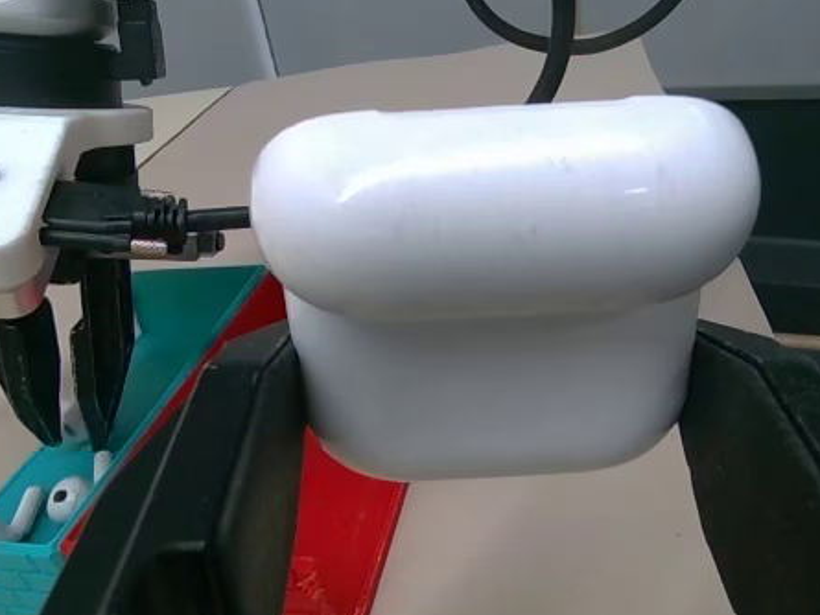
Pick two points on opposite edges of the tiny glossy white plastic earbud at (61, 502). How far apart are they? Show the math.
True span: about 1.5 cm
Endpoints: (50, 518), (80, 478)
Apparent span = sqrt((80 - 50)^2 + (518 - 478)^2) = 50 px
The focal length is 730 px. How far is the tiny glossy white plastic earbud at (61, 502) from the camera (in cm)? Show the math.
Distance from the camera = focal length * true span / apparent span = 730 * 1.5 / 50 = 21.9 cm
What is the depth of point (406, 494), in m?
0.216
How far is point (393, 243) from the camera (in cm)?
6.9
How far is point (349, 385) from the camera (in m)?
0.086
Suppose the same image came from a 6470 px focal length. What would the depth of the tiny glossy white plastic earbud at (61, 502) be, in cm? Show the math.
Distance from the camera = focal length * true span / apparent span = 6470 * 1.5 / 50 = 194.1 cm
